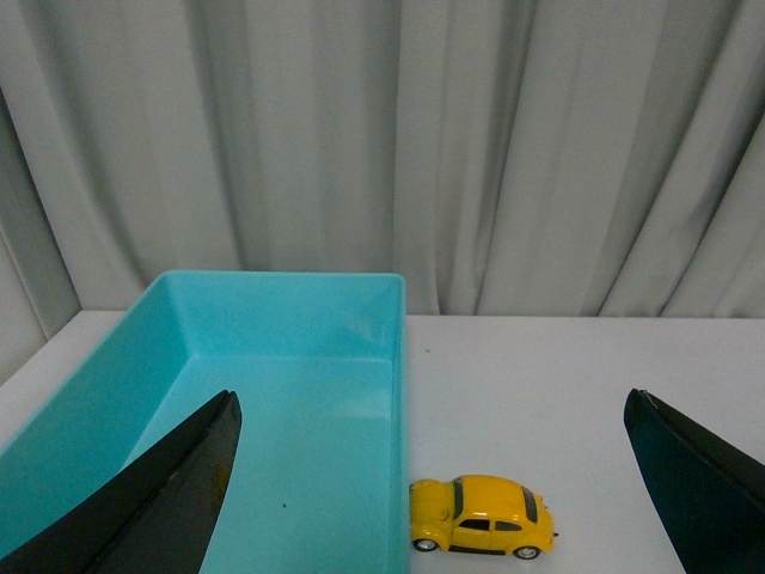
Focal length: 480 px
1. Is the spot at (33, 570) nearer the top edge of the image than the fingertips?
No.
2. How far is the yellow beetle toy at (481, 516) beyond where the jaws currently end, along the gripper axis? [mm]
I'd say 120 millimeters.
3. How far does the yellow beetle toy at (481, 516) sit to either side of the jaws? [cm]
5.6 centimeters right, roughly.
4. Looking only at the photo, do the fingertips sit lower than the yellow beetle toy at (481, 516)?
No.
